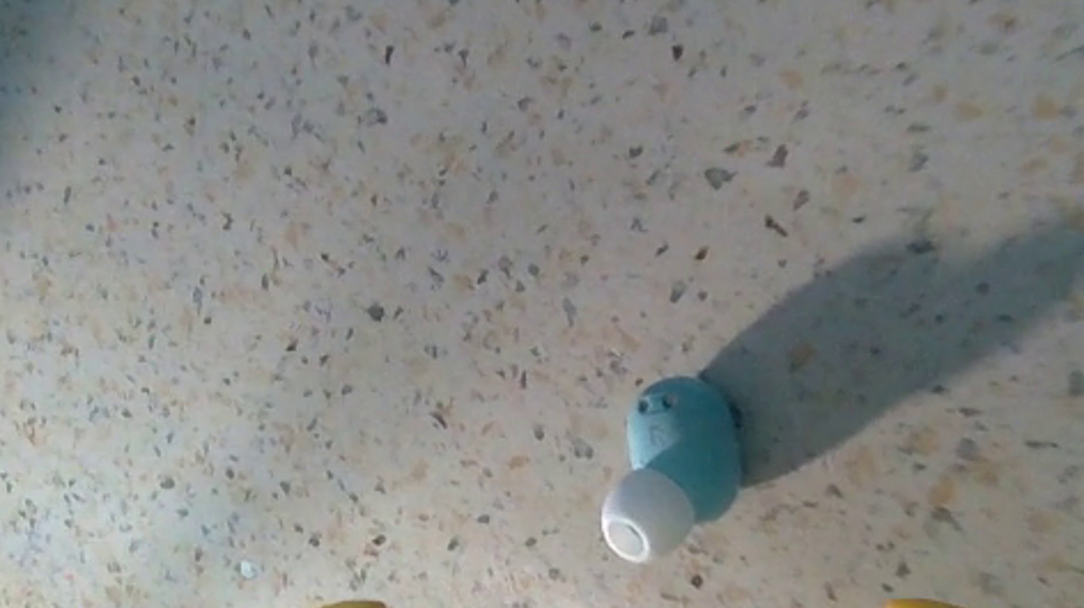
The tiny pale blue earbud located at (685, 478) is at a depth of 0.12 meters.
